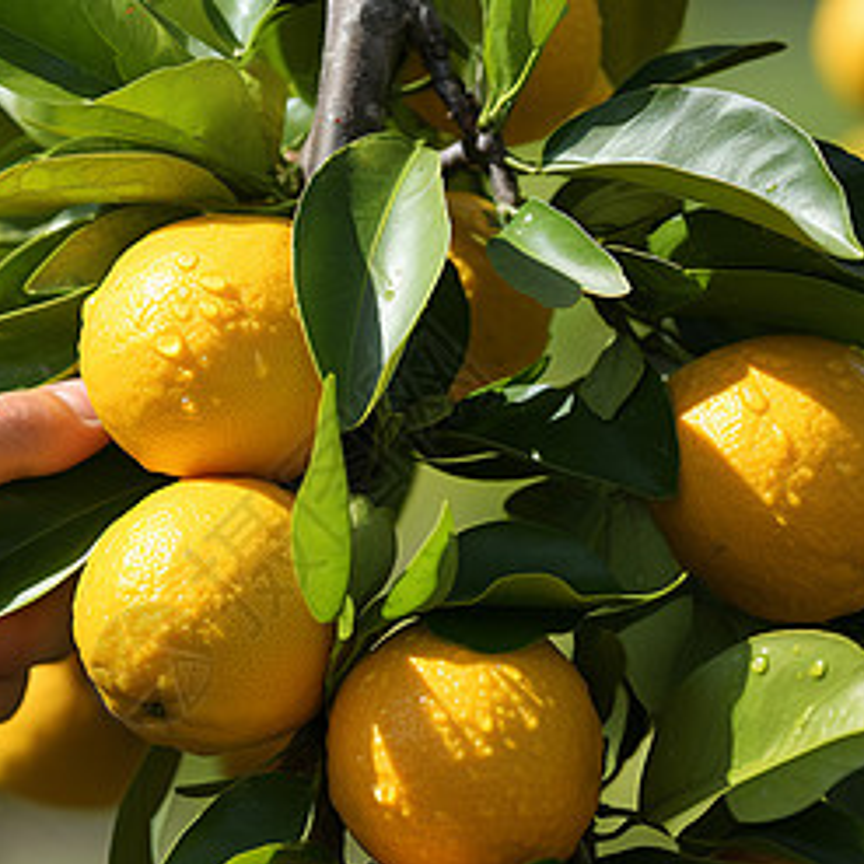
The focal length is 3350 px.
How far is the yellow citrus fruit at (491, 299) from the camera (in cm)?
85.0
